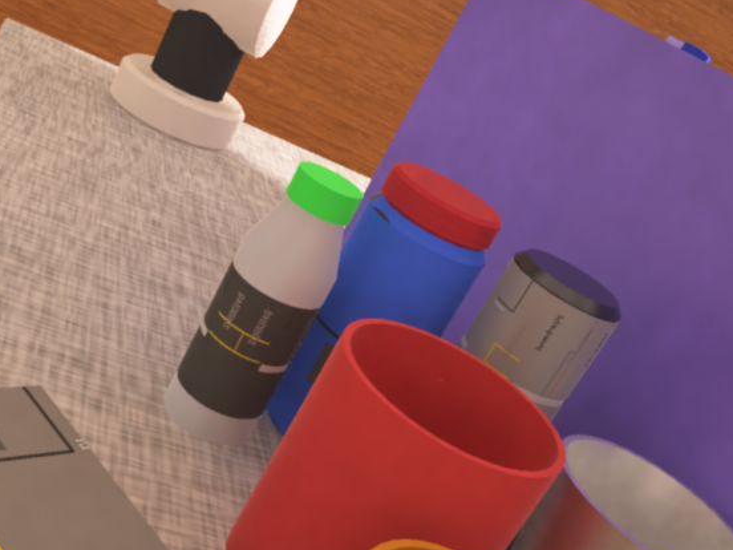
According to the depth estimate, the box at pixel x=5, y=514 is 0.29m from the camera.
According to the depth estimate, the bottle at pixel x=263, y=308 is 0.40m from the camera.
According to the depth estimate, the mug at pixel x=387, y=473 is 0.31m from the camera.
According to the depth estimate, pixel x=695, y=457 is 0.43m from the camera.
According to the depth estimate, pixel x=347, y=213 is 0.40m from the camera.
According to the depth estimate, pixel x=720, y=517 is 0.41m from the camera.
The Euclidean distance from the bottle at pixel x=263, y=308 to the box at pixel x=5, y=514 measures 0.15m.
